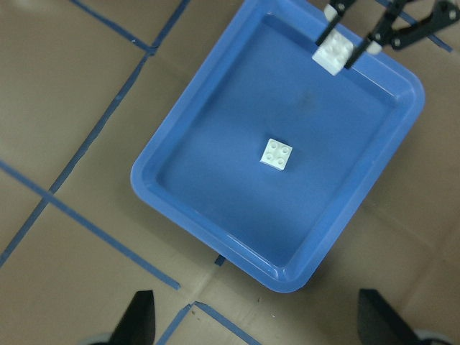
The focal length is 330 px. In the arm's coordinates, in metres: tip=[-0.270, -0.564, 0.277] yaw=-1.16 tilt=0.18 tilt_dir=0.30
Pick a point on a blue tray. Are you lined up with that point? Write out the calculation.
Blue tray: pixel (259, 89)
Where the gripper would land: (238, 231)
Gap right in the picture ~ 0.032 m
Gap up in the picture ~ 0.193 m
Picture right, in the arm's axes = (cos(yaw), sin(yaw)) = (cos(-1.16), sin(-1.16)) = (0.399, -0.917)
Picture up, in the arm's axes = (-sin(yaw), cos(yaw)) = (0.917, 0.399)
Move = gap right * picture right + gap up * picture up = 0.032 * (0.399, -0.917) + 0.193 * (0.917, 0.399) = (0.190, 0.048) m
Goal = tip + move = (-0.270, -0.564) + (0.190, 0.048) = (-0.080, -0.516) m
Length of the move = sqrt(0.190**2 + 0.048**2) = 0.196 m
Lined up (within 0.02 m)? 0.196 >= 0.02, so no
